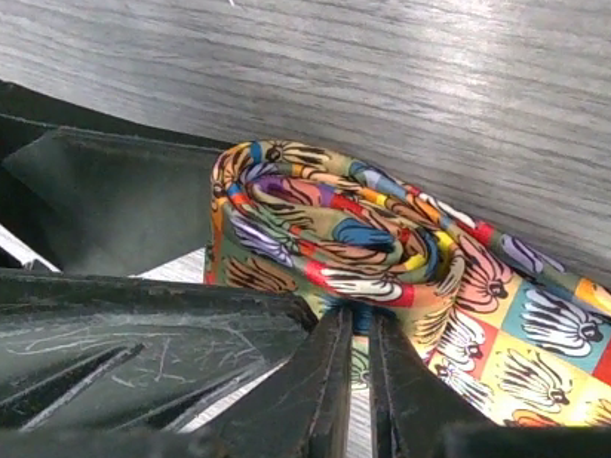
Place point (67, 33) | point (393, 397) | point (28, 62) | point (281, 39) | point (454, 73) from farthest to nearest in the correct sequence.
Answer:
point (28, 62), point (67, 33), point (281, 39), point (454, 73), point (393, 397)

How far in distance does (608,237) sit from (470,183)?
0.107 ft

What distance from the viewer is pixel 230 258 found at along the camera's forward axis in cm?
14.9

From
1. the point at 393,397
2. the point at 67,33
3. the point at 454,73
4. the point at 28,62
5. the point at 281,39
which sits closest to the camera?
the point at 393,397

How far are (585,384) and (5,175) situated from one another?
14.7 centimetres

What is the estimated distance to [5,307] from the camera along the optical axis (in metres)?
0.120

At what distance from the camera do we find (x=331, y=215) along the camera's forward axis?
14.5 cm

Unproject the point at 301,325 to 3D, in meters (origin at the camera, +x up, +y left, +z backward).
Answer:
(-0.021, 0.001, -0.136)

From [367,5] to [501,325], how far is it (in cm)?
7.7

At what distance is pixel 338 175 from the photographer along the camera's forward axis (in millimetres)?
156

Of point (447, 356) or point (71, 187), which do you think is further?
point (71, 187)

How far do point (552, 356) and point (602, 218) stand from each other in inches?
1.26

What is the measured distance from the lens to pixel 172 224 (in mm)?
179

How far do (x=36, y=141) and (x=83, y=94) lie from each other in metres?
0.068

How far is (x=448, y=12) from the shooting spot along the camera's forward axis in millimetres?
130

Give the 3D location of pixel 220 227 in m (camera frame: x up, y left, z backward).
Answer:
(0.000, 0.019, -0.147)

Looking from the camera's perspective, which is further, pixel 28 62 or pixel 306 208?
pixel 28 62

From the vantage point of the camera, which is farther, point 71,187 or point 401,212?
point 71,187

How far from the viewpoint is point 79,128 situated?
0.532ft

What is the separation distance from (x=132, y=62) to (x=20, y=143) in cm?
5.1

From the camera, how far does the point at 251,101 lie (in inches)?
6.96

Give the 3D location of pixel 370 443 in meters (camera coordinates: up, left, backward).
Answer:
(-0.074, -0.022, -0.216)

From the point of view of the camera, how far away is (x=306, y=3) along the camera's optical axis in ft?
0.497
